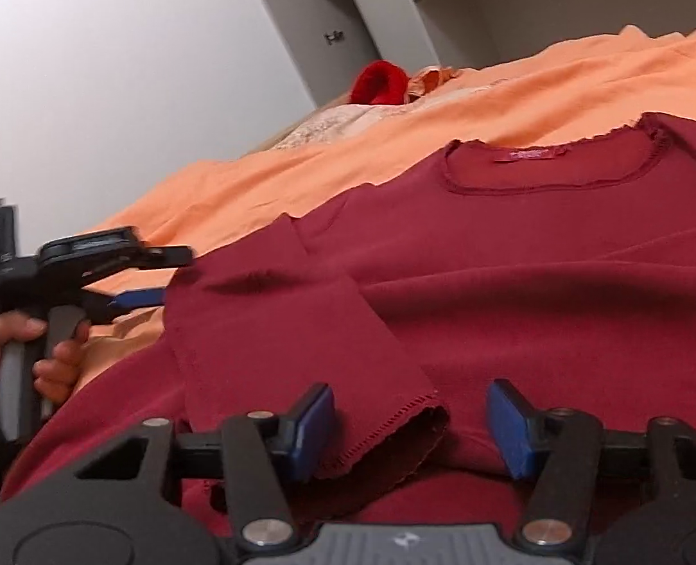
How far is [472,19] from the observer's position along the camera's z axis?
1.938 meters

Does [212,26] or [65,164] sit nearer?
[65,164]

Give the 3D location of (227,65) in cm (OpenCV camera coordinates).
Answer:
(-52.8, -90.2, 181.0)

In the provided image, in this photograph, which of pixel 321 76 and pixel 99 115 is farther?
pixel 321 76

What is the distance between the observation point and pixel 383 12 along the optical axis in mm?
1802

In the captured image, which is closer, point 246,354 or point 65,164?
point 246,354

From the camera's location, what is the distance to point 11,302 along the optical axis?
31.9cm

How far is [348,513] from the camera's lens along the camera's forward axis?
12.6 cm

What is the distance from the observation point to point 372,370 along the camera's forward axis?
0.509ft

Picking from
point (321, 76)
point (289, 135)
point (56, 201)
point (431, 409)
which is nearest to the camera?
point (431, 409)

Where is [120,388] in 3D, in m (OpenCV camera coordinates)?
(-0.150, 0.068, 0.280)

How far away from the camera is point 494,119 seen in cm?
46.2

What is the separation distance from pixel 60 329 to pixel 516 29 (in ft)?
7.559

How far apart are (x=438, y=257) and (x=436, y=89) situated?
3.561 feet

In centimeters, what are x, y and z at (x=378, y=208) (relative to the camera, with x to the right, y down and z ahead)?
(2.4, -6.0, 38.4)

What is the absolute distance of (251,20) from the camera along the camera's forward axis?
1840mm

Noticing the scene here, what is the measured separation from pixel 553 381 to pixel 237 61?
201.7 centimetres

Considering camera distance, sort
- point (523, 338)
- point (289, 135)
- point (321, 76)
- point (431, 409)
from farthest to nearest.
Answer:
point (321, 76) > point (289, 135) > point (523, 338) > point (431, 409)

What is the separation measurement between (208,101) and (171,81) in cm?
18.3

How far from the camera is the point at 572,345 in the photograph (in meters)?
0.163

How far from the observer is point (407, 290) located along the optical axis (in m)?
0.213

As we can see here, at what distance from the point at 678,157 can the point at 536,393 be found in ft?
0.644

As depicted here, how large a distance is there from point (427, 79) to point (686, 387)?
1.288m
